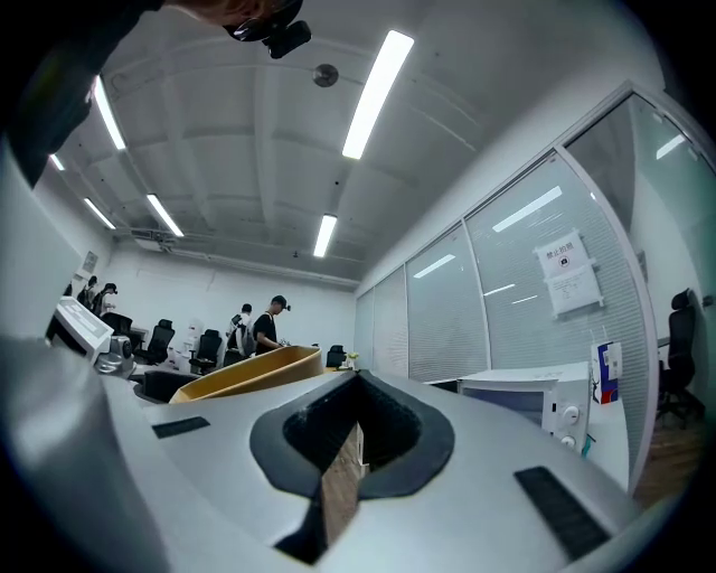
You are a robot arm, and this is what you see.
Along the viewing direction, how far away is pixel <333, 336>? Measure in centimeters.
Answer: It's about 376.4cm away.
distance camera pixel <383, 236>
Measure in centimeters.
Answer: Depth: 327.4cm.
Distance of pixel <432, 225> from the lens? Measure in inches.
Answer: The camera is 76.4in from pixel <432, 225>.
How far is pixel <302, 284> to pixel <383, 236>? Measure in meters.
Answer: 2.151m or so.
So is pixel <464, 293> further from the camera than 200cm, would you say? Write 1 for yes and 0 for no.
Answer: 0
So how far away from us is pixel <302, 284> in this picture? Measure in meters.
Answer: Around 3.911m.
